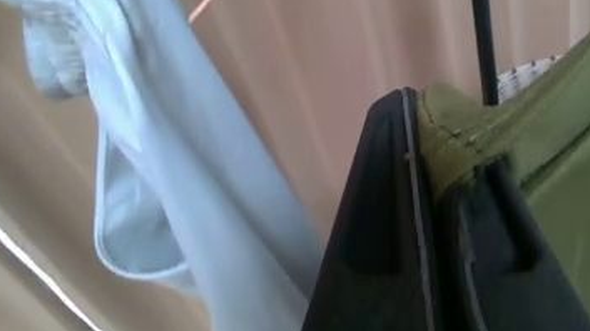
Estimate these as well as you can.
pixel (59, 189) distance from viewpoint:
778 millimetres
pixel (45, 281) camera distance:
826 millimetres
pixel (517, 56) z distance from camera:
1077 millimetres
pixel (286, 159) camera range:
941 millimetres
